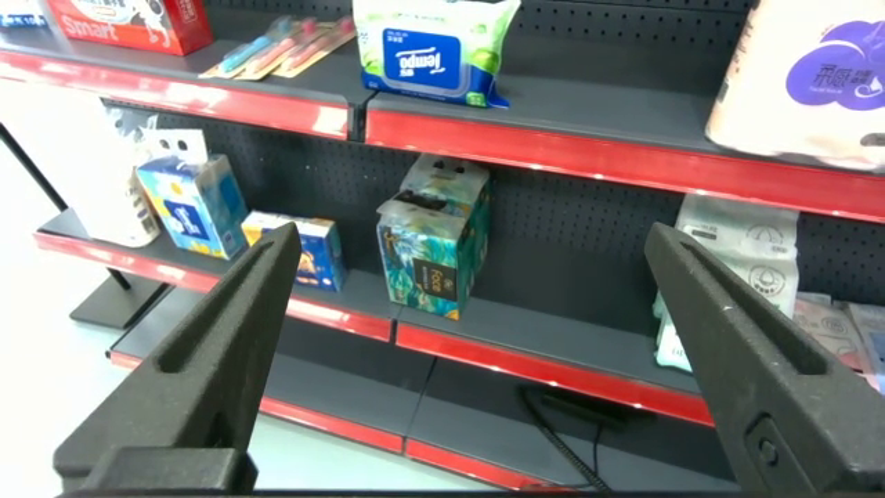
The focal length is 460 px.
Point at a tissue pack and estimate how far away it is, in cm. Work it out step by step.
Pixel: (191, 191)
Endpoints: (178, 158), (227, 257)
Size in pixels = √((227 − 178)² + (257 − 158)²) = 110 px
True size ≈ 18.6 cm
Distance = focal length × true size ÷ size in pixels = 460 × 18.6 ÷ 110 = 77.8 cm
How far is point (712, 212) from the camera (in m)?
0.731
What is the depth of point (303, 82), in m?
0.545
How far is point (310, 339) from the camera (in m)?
1.097
